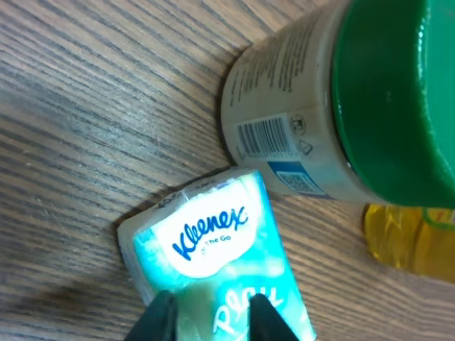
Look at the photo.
(1) Suppose the image is rotated so its left edge becomes the top edge. Would the small teal-and-white tissue pack @ column 202, row 253 be above or below the round green lid @ column 445, row 63?
Solution: Above.
(2) For a time-of-flight sensor at the lens, would the round green lid @ column 445, row 63 or the small teal-and-white tissue pack @ column 202, row 253 return its echo later? Answer the round green lid @ column 445, row 63 or the small teal-and-white tissue pack @ column 202, row 253.
Solution: The small teal-and-white tissue pack.
(3) Facing the camera, which way do I nudge the small teal-and-white tissue pack @ column 202, row 253 so it gets nearer the round green lid @ column 445, row 63, my right or left?
Solution: Left.
